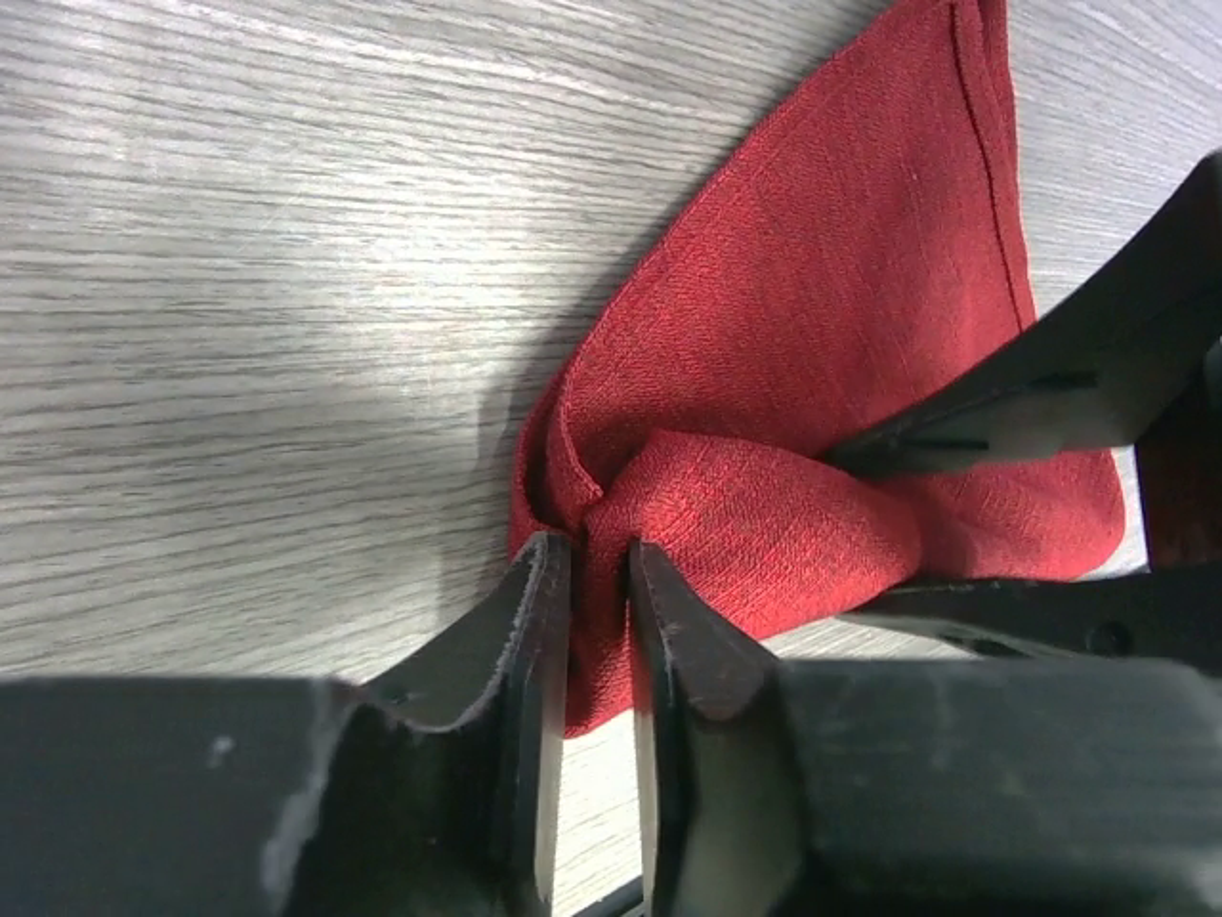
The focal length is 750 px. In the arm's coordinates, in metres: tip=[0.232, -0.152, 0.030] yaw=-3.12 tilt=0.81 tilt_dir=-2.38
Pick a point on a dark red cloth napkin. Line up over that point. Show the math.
Dark red cloth napkin: pixel (842, 268)
Spot straight below the gripper: (595, 554)
Error right in the picture ≈ 0.095 m
Error up in the picture ≈ 0.047 m
Picture right, in the arm's axes = (cos(yaw), sin(yaw)) = (cos(-3.12), sin(-3.12)) = (-1.000, -0.022)
Picture up, in the arm's axes = (-sin(yaw), cos(yaw)) = (0.022, -1.000)
Move = error right * picture right + error up * picture up = 0.095 * (-1.000, -0.022) + 0.047 * (0.022, -1.000) = (-0.094, -0.049) m
Goal = tip + move = (0.232, -0.152) + (-0.094, -0.049) = (0.138, -0.201) m
Distance to move = sqrt((-0.094)^2 + (-0.049)^2) = 0.106 m
Already lined up (within 0.02 m)? 0.106 >= 0.02, so no
